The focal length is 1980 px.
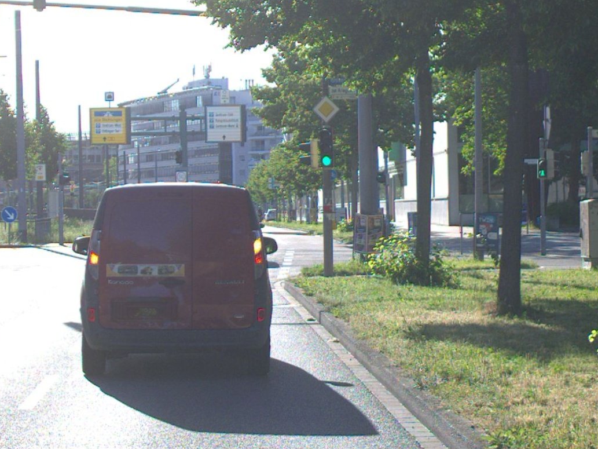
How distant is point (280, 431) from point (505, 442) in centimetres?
253

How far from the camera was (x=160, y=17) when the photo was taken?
40.6m

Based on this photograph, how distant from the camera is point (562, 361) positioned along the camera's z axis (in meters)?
17.7

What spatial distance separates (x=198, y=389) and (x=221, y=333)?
82 centimetres

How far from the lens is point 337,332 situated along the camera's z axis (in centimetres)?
2645

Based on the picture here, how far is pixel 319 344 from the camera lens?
24081 millimetres

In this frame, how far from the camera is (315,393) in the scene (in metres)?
17.7

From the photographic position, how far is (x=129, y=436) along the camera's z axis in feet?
46.7

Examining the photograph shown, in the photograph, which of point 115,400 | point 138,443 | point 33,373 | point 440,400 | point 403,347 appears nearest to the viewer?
point 138,443

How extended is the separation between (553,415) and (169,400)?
166 inches

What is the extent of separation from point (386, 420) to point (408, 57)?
57.2 ft

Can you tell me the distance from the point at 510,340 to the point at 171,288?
4.70m

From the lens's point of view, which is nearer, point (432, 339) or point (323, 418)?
point (323, 418)

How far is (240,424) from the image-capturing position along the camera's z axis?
15041 mm

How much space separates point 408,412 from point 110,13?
2573 centimetres

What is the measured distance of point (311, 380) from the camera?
19.2m

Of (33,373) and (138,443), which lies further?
(33,373)

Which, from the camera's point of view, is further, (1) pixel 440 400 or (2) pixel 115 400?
(2) pixel 115 400

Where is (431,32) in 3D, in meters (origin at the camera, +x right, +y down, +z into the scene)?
(2.12, -3.05, 31.85)

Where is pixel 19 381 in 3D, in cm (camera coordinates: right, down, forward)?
(-262, 146, 1851)

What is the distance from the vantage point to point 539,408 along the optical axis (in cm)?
1411

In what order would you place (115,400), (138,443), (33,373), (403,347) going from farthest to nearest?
(403,347) → (33,373) → (115,400) → (138,443)

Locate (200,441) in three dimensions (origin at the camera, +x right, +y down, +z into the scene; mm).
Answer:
(-692, 1505, 13848)
